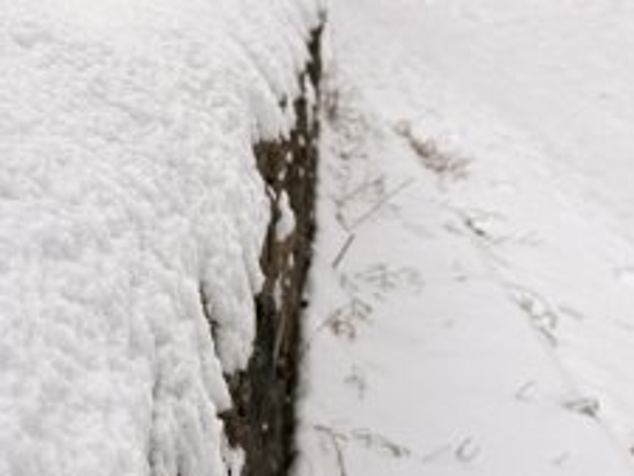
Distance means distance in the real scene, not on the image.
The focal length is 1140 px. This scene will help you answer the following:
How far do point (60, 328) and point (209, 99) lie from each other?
1085 mm

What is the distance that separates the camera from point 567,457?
9.84 ft

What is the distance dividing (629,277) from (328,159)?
66.2 inches

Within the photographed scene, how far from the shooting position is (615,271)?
188 inches

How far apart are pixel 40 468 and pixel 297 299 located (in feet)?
7.02

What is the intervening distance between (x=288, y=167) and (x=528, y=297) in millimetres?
1590

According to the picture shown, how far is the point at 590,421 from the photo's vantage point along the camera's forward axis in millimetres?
3202

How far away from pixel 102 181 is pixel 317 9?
5129 mm

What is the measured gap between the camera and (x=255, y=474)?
72.3 inches

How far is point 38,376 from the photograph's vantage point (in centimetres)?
97

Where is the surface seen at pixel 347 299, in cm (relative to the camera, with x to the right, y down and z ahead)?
(10, 21, 388)

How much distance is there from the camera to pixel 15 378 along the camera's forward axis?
0.94m

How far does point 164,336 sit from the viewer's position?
1.33 meters

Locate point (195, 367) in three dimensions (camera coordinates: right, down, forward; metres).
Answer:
(-0.15, 0.16, 1.38)

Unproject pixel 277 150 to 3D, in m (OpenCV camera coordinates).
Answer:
(-0.10, -0.21, 2.72)

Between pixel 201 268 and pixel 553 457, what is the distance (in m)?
1.67

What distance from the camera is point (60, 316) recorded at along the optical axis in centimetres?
107

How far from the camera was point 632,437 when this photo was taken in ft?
10.6
